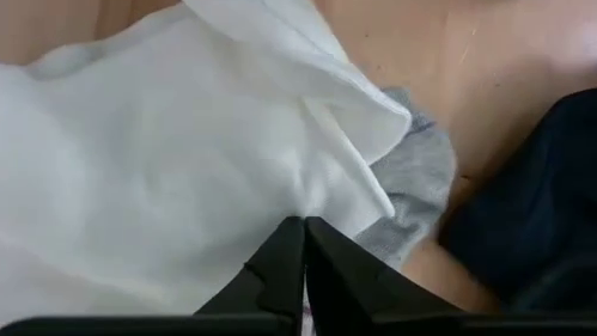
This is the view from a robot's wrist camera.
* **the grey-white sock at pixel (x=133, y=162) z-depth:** 112 millimetres
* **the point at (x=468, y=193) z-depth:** 140 millimetres
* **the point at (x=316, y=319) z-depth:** 90 millimetres
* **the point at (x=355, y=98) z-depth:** 122 millimetres
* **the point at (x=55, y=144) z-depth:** 107 millimetres
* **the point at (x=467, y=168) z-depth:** 141 millimetres
